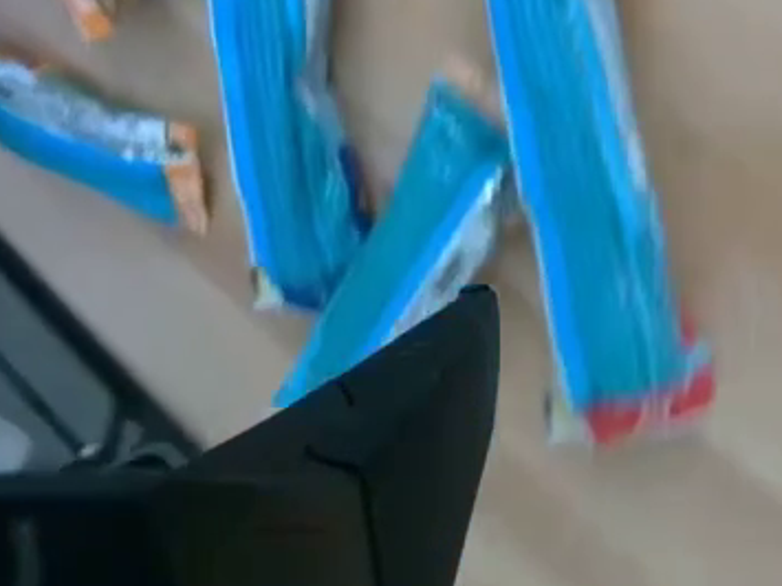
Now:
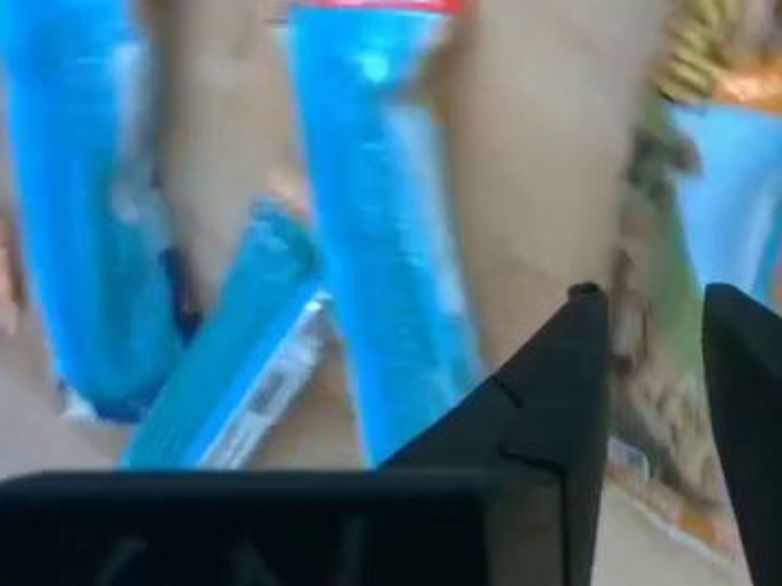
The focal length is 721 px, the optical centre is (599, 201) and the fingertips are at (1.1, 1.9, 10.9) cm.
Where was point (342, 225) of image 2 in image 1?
[528, 97]
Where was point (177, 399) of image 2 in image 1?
[357, 288]
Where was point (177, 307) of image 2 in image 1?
[354, 202]
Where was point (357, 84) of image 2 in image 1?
out of view
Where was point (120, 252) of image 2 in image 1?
[305, 143]
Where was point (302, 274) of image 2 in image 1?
[479, 156]
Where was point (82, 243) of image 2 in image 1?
[273, 133]
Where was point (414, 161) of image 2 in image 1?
[596, 34]
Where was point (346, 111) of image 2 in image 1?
out of view
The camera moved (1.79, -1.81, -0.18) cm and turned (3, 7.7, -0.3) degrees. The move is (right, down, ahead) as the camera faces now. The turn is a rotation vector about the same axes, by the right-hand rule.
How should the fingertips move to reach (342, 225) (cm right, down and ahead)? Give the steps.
In image 1: (528, 97)
Lens distortion: small
Without the rotation = (528, 97) rotated by (-3, -7.7, 0.3) degrees = (429, 133)
Parallax in y = 133 − 225 = -92 px
Pixels from centre = 133 − 201 = -68 px
Depth = (focal length × move down − pixels from centre × move ahead) ÷ parallax = (721 × (-1.81) − (-68) × (-0.18)) ÷ (-92) = (-1305.01 − 12.24) ÷ (-92) = -1317.25 ÷ (-92) = 14.3 cm
Right of the camera = (x − centre x) × depth ÷ focal length = (342 − 599) × 14.3 ÷ 721 = -5.1 cm
Down from the camera = (y − centre y) × depth ÷ focal length = (225 − 201) × 14.3 ÷ 721 = 0.5 cm
From the fingertips = (right, down, depth) − fingertips = (-5.1, 0.5, 14.3) − (1.1, 1.9, 10.9) = (-6.2, -1.4, 3.4) cm
Between the fingers? no
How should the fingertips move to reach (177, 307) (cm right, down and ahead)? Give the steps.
In image 1: (354, 202)
Lens distortion: small
Without the rotation = (354, 202) rotated by (-3, -7.7, 0.3) degrees = (239, 239)
Parallax in y = 239 − 307 = -68 px
Pixels from centre = 239 − 201 = 38 px
Depth = (focal length × move down − pixels from centre × move ahead) ÷ parallax = (721 × (-1.81) − 38 × (-0.18)) ÷ (-68) = (-1305.01 − (-6.84)) ÷ (-68) = -1298.17 ÷ (-68) = 19.1 cm
Right of the camera = (x − centre x) × depth ÷ focal length = (177 − 599) × 19.1 ÷ 721 = -11.2 cm
Down from the camera = (y − centre y) × depth ÷ focal length = (307 − 201) × 19.1 ÷ 721 = 2.8 cm
From the fingertips = (right, down, depth) − fingertips = (-11.2, 2.8, 19.1) − (1.1, 1.9, 10.9) = (-12.3, 0.9, 8.2) cm
Between the fingers? no
